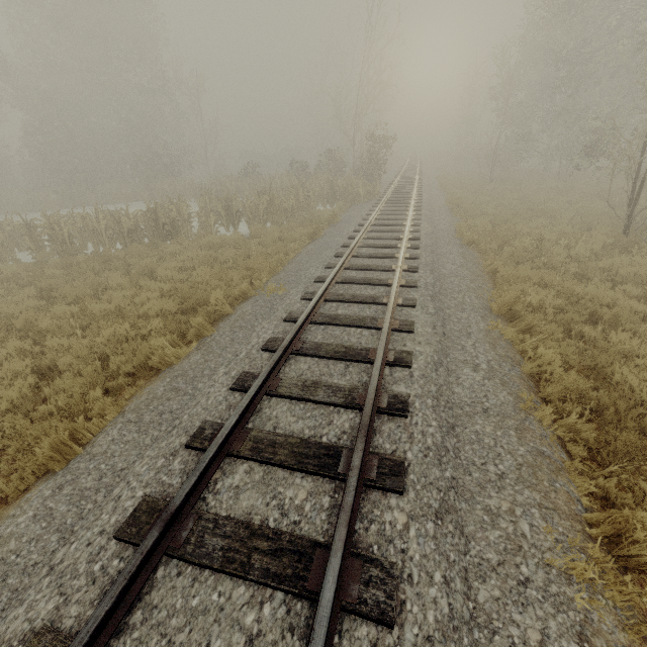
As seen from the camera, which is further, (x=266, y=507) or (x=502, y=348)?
(x=502, y=348)

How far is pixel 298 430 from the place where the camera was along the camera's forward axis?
13.0 ft

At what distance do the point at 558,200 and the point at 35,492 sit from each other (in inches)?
825

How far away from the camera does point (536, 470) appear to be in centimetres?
353

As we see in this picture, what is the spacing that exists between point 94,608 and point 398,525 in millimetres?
2519

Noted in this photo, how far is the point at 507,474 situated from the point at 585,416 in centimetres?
199

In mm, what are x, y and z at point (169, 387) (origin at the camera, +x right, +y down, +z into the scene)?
(-2405, 1001, 5047)

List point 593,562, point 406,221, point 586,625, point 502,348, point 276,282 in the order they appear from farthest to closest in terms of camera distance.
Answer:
1. point 406,221
2. point 276,282
3. point 502,348
4. point 593,562
5. point 586,625

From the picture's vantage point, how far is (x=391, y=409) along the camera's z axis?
4.09 meters

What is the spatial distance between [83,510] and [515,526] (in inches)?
169

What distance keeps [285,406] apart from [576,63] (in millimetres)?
26714

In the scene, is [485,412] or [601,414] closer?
[485,412]

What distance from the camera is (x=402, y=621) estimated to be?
2338 mm

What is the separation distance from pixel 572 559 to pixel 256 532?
9.06ft

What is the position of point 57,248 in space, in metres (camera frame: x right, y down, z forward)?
(-10.48, -2.96, 12.73)

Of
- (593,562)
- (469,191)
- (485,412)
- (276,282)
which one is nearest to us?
(593,562)

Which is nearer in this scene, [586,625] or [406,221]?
[586,625]

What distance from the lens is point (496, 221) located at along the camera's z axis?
44.0 ft

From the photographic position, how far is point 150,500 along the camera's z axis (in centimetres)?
320

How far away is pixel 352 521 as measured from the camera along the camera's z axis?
2.90 metres

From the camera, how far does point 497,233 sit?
11.8 meters

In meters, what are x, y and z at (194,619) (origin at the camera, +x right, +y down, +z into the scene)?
(-0.96, 2.21, 2.42)

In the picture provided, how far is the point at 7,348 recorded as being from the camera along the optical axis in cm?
621
